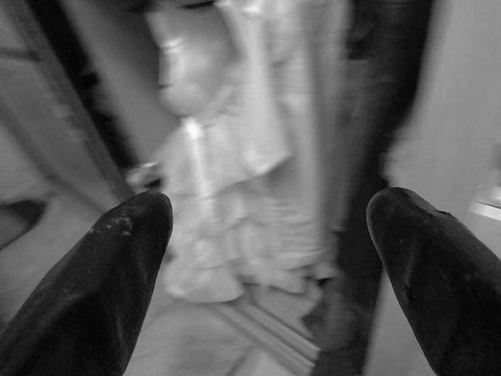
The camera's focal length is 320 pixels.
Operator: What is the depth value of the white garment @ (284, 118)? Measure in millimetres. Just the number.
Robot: 398
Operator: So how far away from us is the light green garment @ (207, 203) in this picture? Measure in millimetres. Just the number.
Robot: 601
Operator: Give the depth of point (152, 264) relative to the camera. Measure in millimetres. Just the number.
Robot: 83
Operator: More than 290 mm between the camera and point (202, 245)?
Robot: Yes
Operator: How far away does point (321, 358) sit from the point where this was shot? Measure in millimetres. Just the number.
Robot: 686
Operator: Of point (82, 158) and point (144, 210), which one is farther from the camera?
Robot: point (82, 158)
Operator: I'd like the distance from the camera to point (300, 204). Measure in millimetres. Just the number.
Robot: 505
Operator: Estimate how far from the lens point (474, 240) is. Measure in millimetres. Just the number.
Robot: 67
